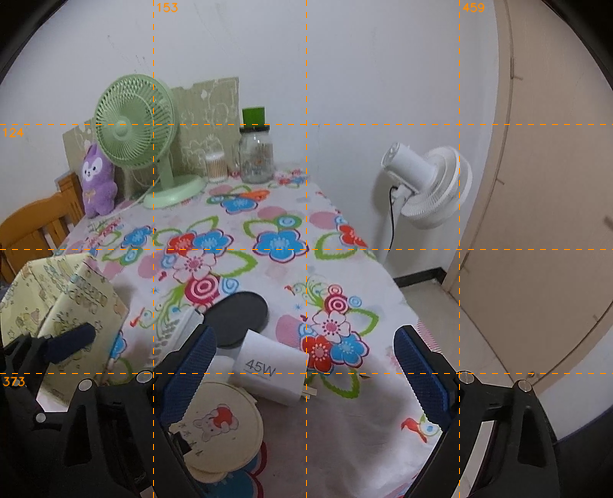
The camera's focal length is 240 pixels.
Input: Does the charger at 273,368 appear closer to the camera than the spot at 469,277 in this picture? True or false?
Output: true
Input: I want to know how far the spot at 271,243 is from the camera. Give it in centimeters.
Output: ~34.6 centimetres
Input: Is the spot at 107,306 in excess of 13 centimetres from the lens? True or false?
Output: true
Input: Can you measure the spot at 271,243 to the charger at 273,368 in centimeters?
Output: ~21.2 centimetres
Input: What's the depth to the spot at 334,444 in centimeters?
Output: ~14.2 centimetres
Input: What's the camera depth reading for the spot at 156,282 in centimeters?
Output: ~27.6 centimetres
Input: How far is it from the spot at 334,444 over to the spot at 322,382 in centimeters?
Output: ~5.9 centimetres
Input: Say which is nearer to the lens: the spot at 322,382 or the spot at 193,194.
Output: the spot at 322,382
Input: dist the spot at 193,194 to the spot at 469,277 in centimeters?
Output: ~129.6 centimetres
